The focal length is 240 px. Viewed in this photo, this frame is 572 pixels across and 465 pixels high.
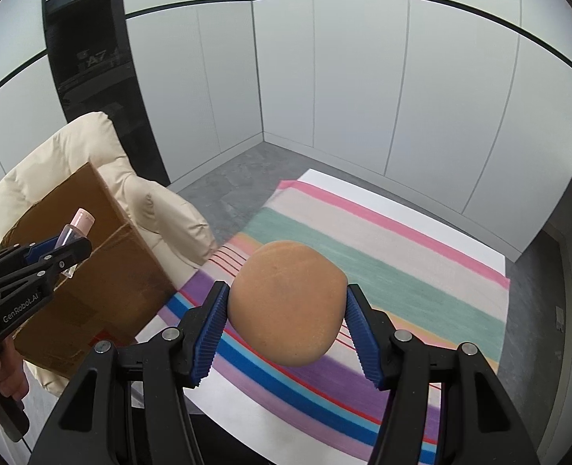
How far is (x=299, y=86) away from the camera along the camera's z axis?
46.01 inches

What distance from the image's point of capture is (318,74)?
1.045 metres

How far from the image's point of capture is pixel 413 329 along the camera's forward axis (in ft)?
1.041

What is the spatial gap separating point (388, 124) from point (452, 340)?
1004mm

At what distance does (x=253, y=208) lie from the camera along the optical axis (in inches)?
46.66

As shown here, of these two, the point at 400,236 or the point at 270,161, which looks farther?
the point at 270,161

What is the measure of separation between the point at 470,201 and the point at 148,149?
1.608 m

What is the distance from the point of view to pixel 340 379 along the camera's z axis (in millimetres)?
279

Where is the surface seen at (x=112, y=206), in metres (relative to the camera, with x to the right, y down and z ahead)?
(-0.398, -0.057, 0.449)

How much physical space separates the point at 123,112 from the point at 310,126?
1018 mm

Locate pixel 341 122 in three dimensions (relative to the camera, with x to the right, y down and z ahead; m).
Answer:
(0.295, -0.578, 1.159)

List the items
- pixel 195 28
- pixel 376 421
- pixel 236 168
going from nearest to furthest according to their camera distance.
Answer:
pixel 376 421 → pixel 195 28 → pixel 236 168

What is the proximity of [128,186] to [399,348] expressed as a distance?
0.632 meters

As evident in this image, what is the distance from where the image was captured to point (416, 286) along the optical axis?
1.201ft

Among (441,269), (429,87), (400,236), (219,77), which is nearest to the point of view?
(441,269)

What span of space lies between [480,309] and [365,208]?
32.3 cm

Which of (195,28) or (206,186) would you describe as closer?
(195,28)

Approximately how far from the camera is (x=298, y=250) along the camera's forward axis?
12.0 cm

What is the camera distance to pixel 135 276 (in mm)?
298

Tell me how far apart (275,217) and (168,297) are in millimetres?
260

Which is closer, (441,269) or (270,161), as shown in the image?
(441,269)

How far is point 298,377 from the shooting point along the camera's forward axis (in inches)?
11.21

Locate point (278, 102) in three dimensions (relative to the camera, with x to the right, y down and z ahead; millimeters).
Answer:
(-43, -800, 1338)
